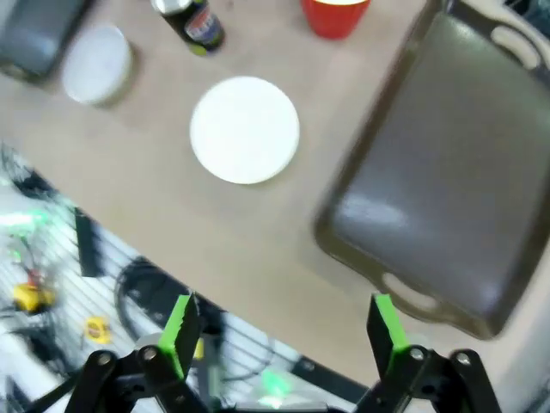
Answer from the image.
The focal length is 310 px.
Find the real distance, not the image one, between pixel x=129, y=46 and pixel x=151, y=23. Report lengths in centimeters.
5 cm

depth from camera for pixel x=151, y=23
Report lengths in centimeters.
37 cm

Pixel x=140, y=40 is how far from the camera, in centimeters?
37 cm

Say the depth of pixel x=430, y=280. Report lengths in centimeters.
34 cm

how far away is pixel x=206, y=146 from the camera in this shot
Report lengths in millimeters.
322 mm

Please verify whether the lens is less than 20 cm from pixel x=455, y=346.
no

